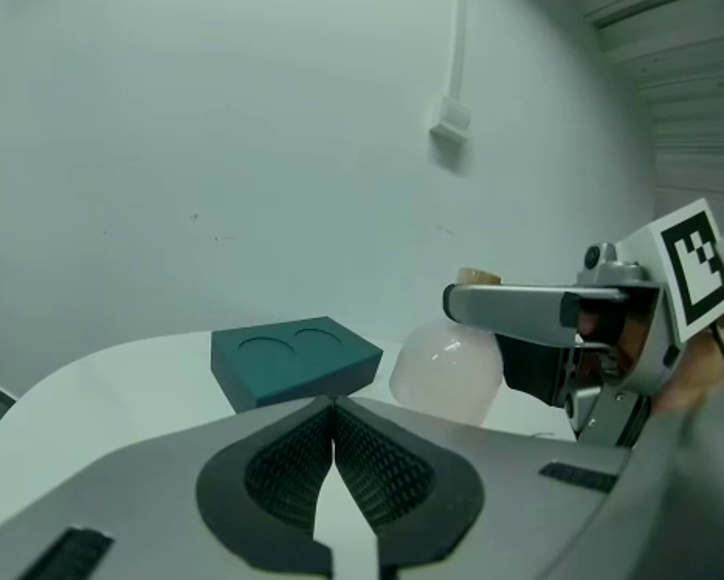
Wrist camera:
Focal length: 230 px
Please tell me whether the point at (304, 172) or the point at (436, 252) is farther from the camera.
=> point at (436, 252)
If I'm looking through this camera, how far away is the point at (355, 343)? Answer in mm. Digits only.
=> 412
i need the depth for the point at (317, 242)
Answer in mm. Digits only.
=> 507
